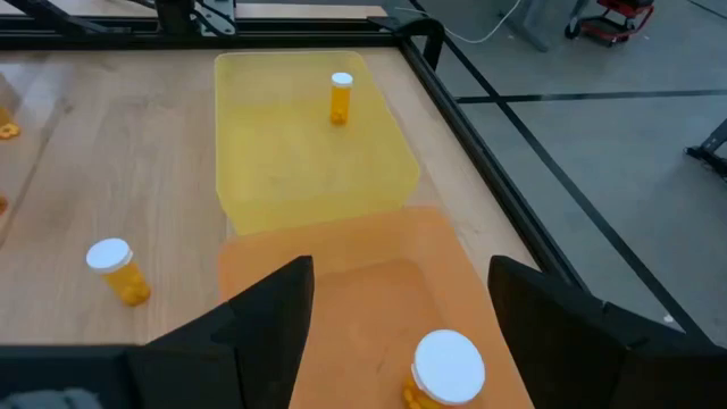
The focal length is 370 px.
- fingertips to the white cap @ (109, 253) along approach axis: 0.14 m
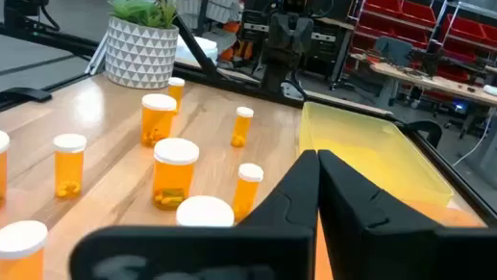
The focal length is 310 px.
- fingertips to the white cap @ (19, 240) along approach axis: 0.05 m
